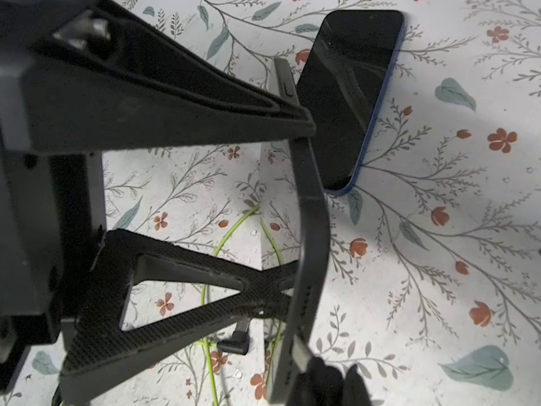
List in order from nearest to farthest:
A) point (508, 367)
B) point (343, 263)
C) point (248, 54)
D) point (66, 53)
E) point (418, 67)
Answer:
point (66, 53), point (508, 367), point (343, 263), point (418, 67), point (248, 54)

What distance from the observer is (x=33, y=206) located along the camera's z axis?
10.1 cm

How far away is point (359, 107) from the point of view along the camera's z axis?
257 millimetres

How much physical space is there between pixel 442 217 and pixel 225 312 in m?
0.137

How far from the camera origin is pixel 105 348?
0.134 meters

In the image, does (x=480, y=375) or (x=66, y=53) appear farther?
(x=480, y=375)

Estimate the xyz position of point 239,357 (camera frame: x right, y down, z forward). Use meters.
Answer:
(-0.016, 0.087, 0.239)

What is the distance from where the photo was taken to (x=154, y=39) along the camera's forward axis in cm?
12.0

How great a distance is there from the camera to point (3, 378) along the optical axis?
130mm

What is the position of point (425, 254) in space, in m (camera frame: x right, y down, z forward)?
(0.091, 0.028, 0.209)

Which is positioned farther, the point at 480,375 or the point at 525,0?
the point at 525,0

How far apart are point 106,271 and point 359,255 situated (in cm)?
13.6

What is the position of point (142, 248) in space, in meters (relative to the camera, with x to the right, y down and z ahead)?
(-0.050, 0.017, 0.164)

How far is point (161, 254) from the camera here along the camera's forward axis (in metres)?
0.164

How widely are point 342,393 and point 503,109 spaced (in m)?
0.209

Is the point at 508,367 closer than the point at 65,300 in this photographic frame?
No

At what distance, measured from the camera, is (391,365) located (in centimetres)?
19.8

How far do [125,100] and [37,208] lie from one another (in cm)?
3.7

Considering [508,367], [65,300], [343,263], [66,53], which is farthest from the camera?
[343,263]

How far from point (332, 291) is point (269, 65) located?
0.190 metres

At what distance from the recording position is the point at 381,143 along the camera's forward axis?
0.812ft

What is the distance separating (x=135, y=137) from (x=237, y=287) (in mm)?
85

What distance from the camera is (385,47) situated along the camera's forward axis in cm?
26.5
